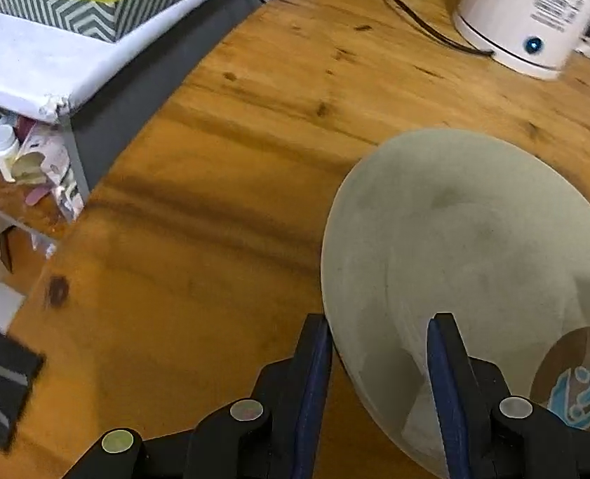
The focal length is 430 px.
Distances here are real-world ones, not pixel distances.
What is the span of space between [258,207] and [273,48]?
0.163 metres

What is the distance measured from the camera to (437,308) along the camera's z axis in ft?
0.476

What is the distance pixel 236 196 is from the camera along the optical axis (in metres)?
0.235

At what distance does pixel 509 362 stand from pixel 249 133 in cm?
19.9

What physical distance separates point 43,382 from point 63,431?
0.024 meters

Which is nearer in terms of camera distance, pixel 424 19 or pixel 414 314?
pixel 414 314

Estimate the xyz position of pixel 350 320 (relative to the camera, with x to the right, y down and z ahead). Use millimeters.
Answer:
(16, 24, 125)

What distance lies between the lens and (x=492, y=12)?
366 mm

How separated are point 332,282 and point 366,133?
0.583 ft

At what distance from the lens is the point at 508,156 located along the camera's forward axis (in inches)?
6.93

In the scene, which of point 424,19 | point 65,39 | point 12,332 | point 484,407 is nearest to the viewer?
point 484,407

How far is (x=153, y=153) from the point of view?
9.59 inches

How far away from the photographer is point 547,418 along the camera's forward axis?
0.069 m

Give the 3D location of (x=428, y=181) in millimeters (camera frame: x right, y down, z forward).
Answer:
(53, -23, 163)

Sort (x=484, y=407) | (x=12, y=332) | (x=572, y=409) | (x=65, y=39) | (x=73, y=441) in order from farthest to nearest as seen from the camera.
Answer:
(x=65, y=39)
(x=12, y=332)
(x=73, y=441)
(x=572, y=409)
(x=484, y=407)

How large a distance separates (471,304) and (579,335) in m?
0.051

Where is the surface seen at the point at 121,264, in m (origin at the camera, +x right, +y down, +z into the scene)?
(-0.087, 0.013, 0.202)

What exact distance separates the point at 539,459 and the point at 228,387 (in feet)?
0.457

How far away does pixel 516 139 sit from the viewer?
31.2 centimetres

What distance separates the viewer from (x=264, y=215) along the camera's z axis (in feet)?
0.755

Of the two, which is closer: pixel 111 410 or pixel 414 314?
pixel 414 314

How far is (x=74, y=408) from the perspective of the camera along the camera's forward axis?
159 mm

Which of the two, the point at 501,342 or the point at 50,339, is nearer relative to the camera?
the point at 501,342
